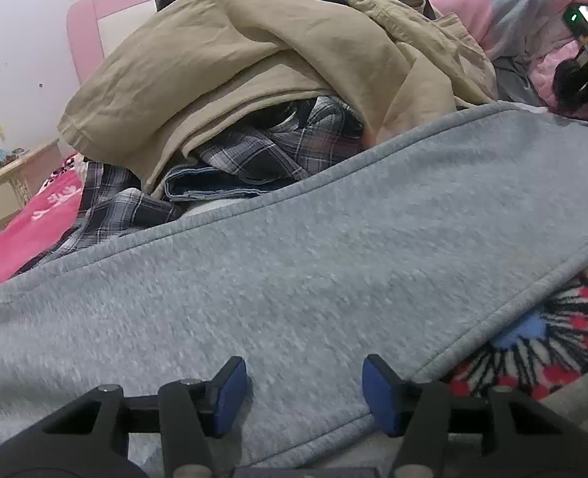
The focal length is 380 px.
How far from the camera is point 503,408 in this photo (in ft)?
0.26

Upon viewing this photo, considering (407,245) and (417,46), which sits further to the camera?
(417,46)

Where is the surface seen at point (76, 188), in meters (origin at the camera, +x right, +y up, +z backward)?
(-0.360, 0.091, -0.544)

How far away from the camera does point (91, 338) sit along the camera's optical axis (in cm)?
18.5

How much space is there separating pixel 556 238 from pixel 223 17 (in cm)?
33.7

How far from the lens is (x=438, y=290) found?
18.0 cm

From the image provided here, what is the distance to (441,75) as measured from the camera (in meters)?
0.33

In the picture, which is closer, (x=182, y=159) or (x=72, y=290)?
(x=72, y=290)

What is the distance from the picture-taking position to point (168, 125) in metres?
0.33

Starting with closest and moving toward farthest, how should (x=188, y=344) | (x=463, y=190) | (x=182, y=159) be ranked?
(x=188, y=344) < (x=463, y=190) < (x=182, y=159)

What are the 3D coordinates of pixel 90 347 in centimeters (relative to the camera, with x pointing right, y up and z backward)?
(-11.3, -5.7, -17.9)

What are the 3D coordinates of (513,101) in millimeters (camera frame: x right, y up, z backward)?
(348, 230, -499)

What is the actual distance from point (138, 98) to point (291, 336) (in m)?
0.26

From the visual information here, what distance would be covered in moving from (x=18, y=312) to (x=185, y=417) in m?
0.21

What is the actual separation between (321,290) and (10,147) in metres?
1.54

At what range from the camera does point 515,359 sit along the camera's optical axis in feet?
0.47

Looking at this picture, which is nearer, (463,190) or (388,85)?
(463,190)

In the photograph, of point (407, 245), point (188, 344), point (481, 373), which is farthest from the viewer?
point (407, 245)

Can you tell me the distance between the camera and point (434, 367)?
14.6 centimetres

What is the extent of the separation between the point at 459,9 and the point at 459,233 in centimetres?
45.7

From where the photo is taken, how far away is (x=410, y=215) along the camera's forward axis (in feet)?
0.81

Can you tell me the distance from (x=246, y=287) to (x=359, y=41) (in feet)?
0.88

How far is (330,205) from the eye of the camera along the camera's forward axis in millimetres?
276
